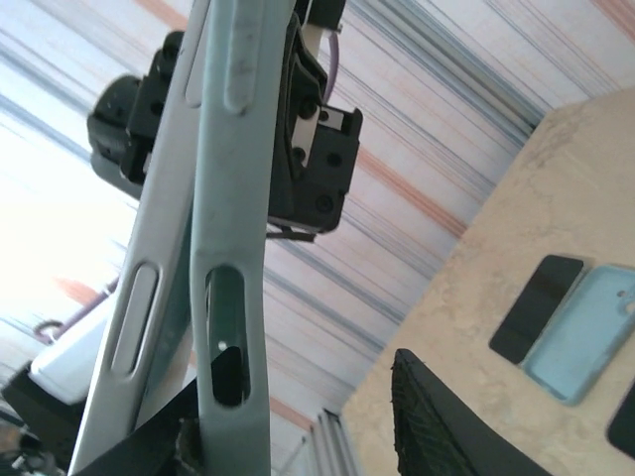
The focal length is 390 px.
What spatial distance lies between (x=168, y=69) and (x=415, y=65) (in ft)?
2.317

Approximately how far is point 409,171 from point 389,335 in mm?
347

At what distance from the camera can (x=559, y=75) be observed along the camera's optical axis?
646mm

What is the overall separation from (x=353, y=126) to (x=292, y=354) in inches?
27.42

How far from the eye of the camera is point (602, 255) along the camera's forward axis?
0.445m

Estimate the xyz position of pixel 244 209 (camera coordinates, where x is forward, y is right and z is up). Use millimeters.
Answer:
(69, -12, 5)

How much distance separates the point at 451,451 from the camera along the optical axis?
6.5 cm

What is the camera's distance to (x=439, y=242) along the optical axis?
0.818 m

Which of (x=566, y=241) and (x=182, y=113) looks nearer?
(x=182, y=113)

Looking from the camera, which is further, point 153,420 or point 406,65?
point 406,65

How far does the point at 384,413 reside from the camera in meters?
0.634

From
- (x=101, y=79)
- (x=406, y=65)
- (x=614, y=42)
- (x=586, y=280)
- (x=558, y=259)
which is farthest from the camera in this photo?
(x=406, y=65)

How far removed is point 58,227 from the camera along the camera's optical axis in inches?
28.44

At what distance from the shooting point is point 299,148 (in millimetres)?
168

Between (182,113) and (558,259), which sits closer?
(182,113)

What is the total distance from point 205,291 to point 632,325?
443 mm

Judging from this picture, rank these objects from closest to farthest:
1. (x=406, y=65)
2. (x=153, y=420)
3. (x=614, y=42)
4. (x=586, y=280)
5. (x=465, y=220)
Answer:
(x=153, y=420) < (x=586, y=280) < (x=614, y=42) < (x=406, y=65) < (x=465, y=220)

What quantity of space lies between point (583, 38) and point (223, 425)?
2.309 ft

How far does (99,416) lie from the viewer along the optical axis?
7.8 cm

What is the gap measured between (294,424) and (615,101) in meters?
0.823

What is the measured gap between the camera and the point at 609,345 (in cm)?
37.1

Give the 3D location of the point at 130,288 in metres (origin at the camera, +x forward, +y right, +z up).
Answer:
(0.082, -0.039, -0.011)

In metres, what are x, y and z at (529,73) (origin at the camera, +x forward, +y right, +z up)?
(0.688, 0.380, 0.287)
